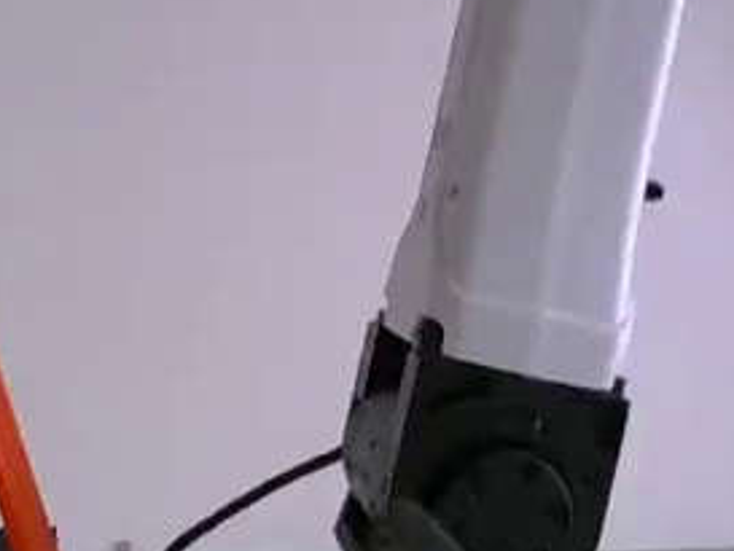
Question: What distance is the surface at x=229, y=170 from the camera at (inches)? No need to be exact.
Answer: Around 33 in.

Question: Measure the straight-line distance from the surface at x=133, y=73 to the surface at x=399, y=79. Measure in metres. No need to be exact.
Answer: My estimate is 0.21 m.

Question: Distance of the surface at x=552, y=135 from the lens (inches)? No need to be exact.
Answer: Approximately 11 in.

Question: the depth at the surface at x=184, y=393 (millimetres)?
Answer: It's roughly 884 mm from the lens.

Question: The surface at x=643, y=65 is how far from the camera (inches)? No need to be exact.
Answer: Roughly 11 in.

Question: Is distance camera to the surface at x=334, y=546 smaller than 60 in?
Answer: yes

